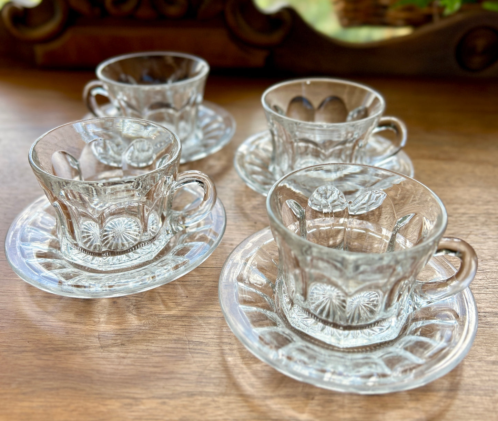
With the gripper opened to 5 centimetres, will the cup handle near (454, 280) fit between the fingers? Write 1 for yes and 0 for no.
1

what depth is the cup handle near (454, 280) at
The camera is 38.6 centimetres from the cup handle near (454, 280).

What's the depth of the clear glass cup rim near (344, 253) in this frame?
The depth is 35.9 centimetres.

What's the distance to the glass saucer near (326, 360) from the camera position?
It's about 36.9 centimetres away.

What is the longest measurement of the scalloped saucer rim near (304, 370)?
That's around 12.3 centimetres.

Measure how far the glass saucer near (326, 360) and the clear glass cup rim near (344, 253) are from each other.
About 5.5 centimetres.

